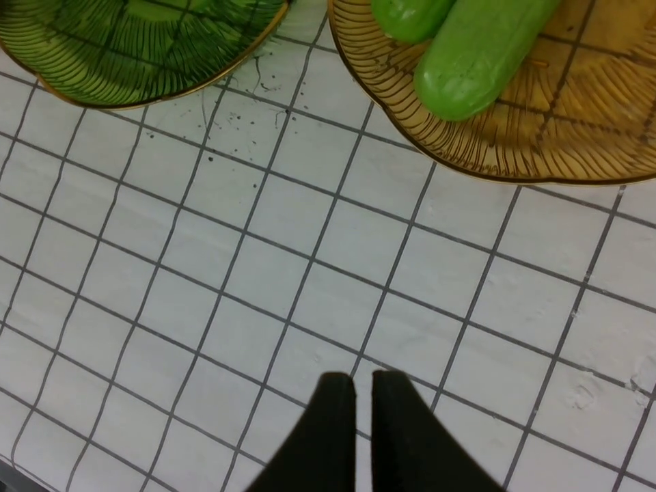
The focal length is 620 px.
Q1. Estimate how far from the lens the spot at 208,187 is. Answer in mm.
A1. 395

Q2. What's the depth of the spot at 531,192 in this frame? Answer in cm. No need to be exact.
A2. 34

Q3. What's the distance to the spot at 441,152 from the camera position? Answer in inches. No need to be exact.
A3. 13

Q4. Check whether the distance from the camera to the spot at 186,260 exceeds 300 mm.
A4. yep

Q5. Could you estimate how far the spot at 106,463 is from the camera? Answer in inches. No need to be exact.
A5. 16

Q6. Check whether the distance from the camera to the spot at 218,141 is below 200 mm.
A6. nope

